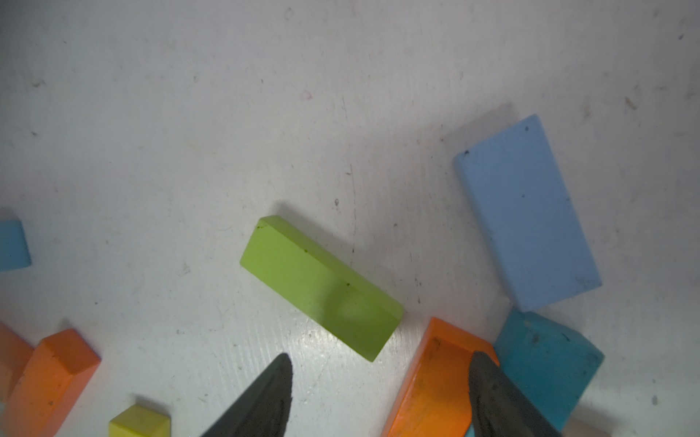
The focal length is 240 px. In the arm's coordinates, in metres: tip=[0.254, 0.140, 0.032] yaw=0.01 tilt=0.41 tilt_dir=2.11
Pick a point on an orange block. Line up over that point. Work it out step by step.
Orange block: at (431, 410)
Where the gripper would land: (378, 348)
Error right in the picture ~ 0.022 m
Error up in the picture ~ -0.021 m
Picture right, in the arm's axes = (cos(yaw), sin(yaw)) = (cos(0.01), sin(0.01)) = (1.000, 0.010)
Picture up, in the arm's axes = (-sin(yaw), cos(yaw)) = (-0.010, 1.000)
Move = error right * picture right + error up * picture up = 0.022 * (1.000, 0.010) + (-0.021) * (-0.010, 1.000) = (0.022, -0.021) m
Goal = tip + move = (0.254, 0.140) + (0.022, -0.021) = (0.276, 0.119) m
Distance to move = sqrt(0.022**2 + (-0.021)**2) = 0.030 m
Lined up before moving (within 0.02 m)? 0.030 >= 0.02, so no
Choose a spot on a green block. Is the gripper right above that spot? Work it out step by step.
Green block: at (288, 261)
Where the gripper would land: (378, 348)
Error right in the picture ~ -0.041 m
Error up in the picture ~ 0.033 m
Picture right, in the arm's axes = (cos(yaw), sin(yaw)) = (cos(0.01), sin(0.01)) = (1.000, 0.010)
Picture up, in the arm's axes = (-sin(yaw), cos(yaw)) = (-0.010, 1.000)
Move = error right * picture right + error up * picture up = -0.041 * (1.000, 0.010) + 0.033 * (-0.010, 1.000) = (-0.041, 0.033) m
Goal = tip + move = (0.254, 0.140) + (-0.041, 0.033) = (0.213, 0.173) m
Distance to move = sqrt((-0.041)**2 + 0.033**2) = 0.053 m
Lined up (within 0.02 m)? 0.053 >= 0.02, so no
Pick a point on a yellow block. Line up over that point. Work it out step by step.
Yellow block: at (139, 422)
Where the gripper would land: (378, 348)
Error right in the picture ~ -0.141 m
Error up in the picture ~ -0.064 m
Picture right, in the arm's axes = (cos(yaw), sin(yaw)) = (cos(0.01), sin(0.01)) = (1.000, 0.010)
Picture up, in the arm's axes = (-sin(yaw), cos(yaw)) = (-0.010, 1.000)
Move = error right * picture right + error up * picture up = -0.141 * (1.000, 0.010) + (-0.064) * (-0.010, 1.000) = (-0.140, -0.065) m
Goal = tip + move = (0.254, 0.140) + (-0.140, -0.065) = (0.114, 0.075) m
Distance to move = sqrt((-0.140)**2 + (-0.065)**2) = 0.154 m
Lined up before moving (within 0.02 m)? 0.154 >= 0.02, so no
